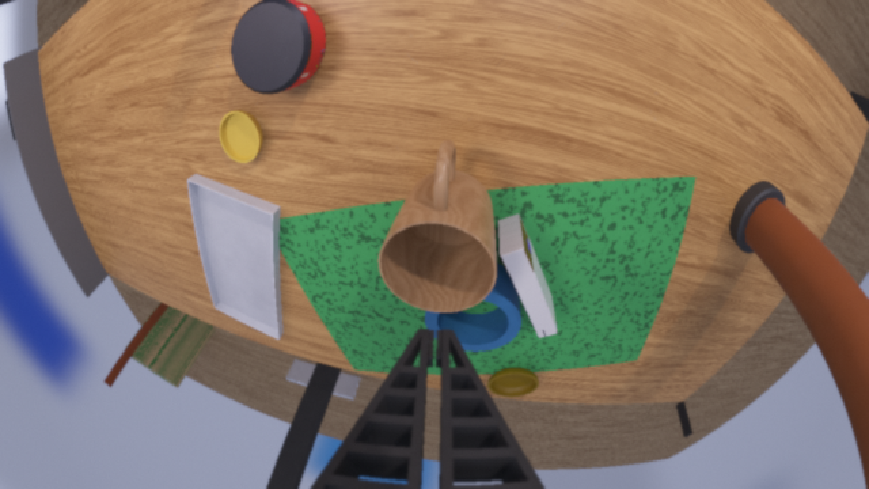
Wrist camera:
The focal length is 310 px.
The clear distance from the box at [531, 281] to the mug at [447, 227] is 0.6 centimeters.
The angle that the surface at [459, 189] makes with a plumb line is 2°.
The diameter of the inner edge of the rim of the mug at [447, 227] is 8.3 centimeters.
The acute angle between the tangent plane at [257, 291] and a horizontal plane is 0°.
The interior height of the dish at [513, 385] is 1.3 centimeters.
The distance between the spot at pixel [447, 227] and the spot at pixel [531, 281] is 9.7 centimeters.
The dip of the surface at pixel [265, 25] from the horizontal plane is 0°.
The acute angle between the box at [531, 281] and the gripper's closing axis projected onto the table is 60°.
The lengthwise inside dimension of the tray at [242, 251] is 26.4 centimeters.
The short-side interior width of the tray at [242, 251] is 13.8 centimeters.
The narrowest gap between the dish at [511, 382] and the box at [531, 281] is 13.7 centimeters.
